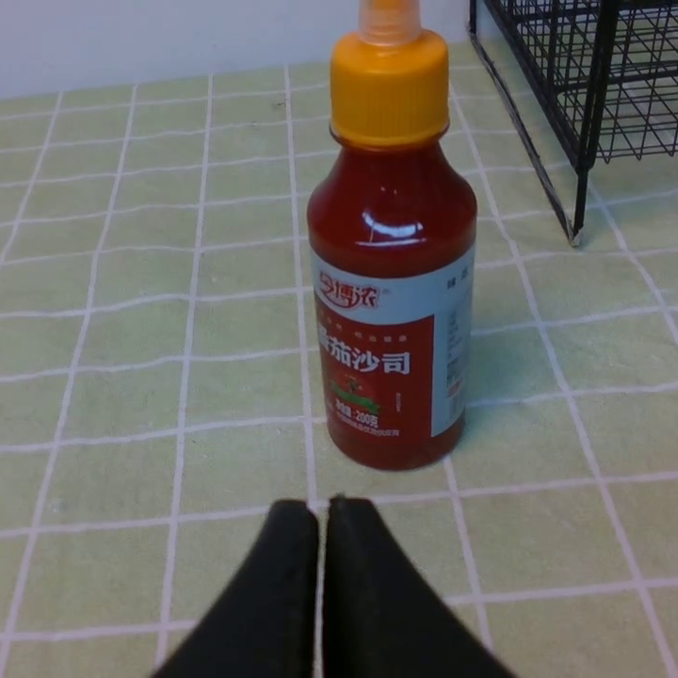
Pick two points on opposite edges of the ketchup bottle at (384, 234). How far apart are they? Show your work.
True size ≈ 4.7 cm
Edge pixels: (310, 234), (475, 234)
Apparent size = 475 − 310 = 165 px
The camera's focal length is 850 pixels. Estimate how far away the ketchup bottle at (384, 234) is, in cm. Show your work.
Distance from the camera = focal length × true size / apparent size = 850 × 4.7 / 165 = 24.2 cm
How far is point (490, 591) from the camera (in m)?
0.26
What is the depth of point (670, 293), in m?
0.35
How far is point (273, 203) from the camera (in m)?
0.43
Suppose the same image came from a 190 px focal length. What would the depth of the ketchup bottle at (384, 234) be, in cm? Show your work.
Distance from the camera = focal length × true size / apparent size = 190 × 4.7 / 165 = 5.4 cm
